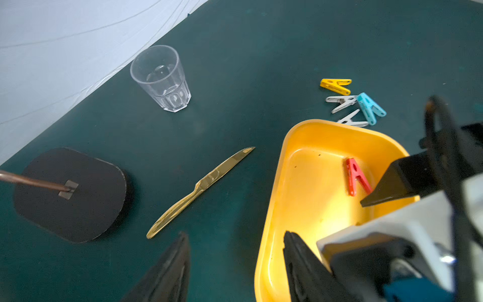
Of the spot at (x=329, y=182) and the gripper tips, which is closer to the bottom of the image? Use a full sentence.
The gripper tips are closer to the bottom edge than the spot at (x=329, y=182).
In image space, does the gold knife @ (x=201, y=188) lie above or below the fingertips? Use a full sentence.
In the shot, the gold knife @ (x=201, y=188) is above the fingertips.
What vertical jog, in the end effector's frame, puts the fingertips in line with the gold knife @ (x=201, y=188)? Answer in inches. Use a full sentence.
The gripper's vertical error to the gold knife @ (x=201, y=188), expressed in its own frame, is 3.8 inches down.
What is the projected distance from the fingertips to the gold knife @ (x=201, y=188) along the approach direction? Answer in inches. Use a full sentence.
For the fingertips to be even with the gold knife @ (x=201, y=188), the arm must advance 6.4 inches.
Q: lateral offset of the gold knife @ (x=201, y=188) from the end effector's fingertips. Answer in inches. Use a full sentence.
Laterally, the gold knife @ (x=201, y=188) lies away from the gripper tips by 2.5 inches left.
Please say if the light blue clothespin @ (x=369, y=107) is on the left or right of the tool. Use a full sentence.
To line up with the light blue clothespin @ (x=369, y=107), the gripper must shift right.
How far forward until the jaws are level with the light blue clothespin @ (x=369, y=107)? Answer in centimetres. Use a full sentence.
Along the tool axis, the light blue clothespin @ (x=369, y=107) sits beyond the tool tip by 23.7 centimetres.
